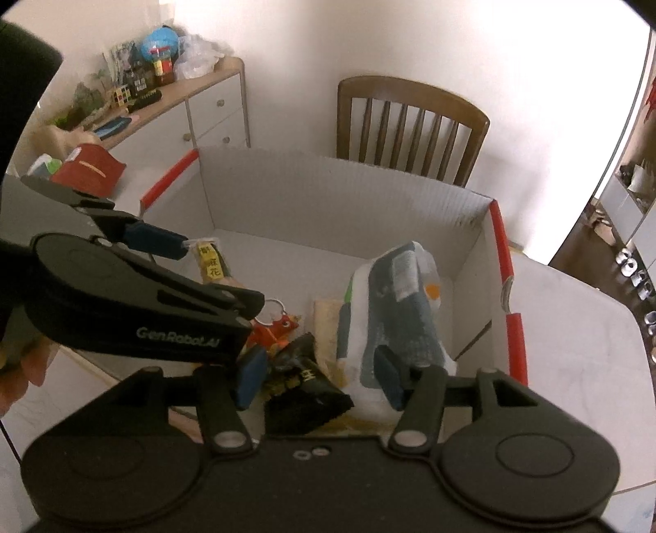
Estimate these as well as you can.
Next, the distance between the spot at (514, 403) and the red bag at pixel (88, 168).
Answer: 53.2 cm.
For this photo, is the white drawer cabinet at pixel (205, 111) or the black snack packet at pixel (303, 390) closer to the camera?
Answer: The black snack packet.
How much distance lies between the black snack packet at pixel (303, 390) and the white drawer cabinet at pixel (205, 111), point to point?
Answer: 84.1 cm.
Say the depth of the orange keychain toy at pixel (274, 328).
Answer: 23.5 cm.
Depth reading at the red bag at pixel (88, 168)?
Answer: 34.0 cm.
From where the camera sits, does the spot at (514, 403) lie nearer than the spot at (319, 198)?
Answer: Yes.
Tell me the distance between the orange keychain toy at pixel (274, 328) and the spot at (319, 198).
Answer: 12.1 cm.
